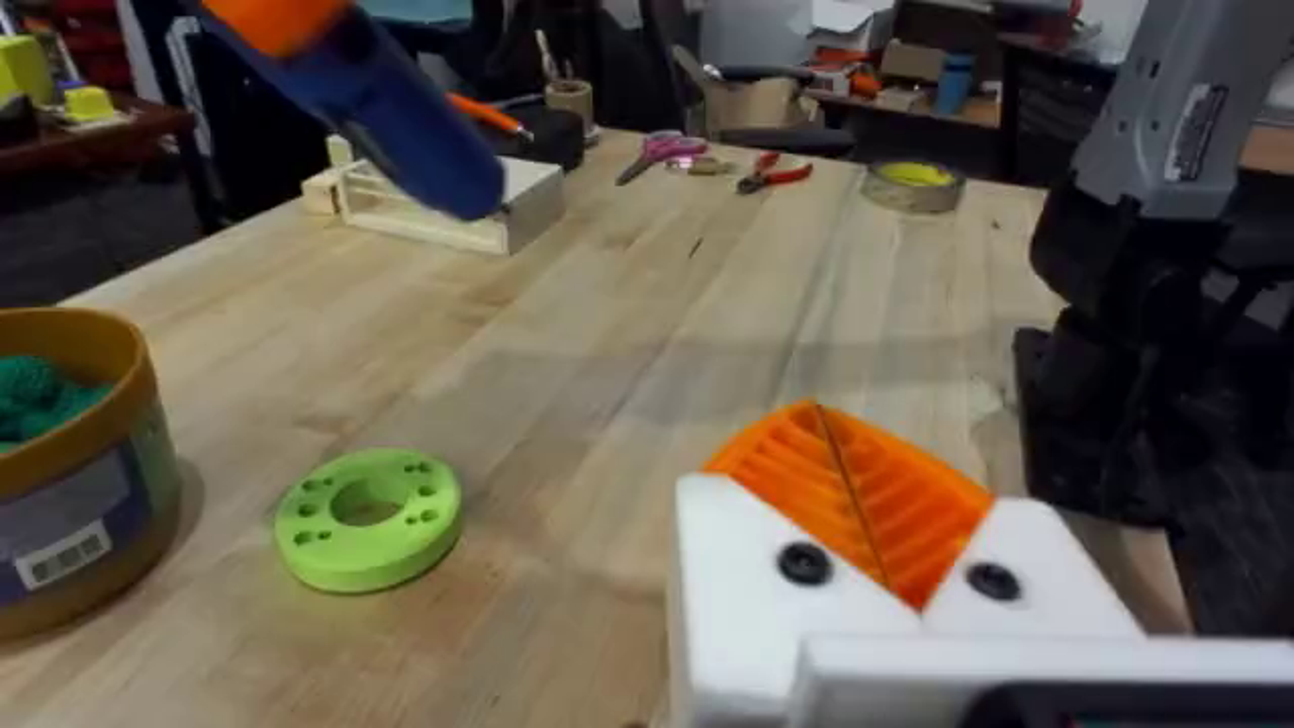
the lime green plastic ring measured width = 88 millimetres.
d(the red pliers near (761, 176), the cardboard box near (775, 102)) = 720 millimetres.
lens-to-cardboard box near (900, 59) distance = 1863 millimetres.
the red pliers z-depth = 846 millimetres.
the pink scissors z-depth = 942 millimetres.
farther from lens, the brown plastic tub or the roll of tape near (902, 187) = The roll of tape.
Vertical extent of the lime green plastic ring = 22 millimetres.
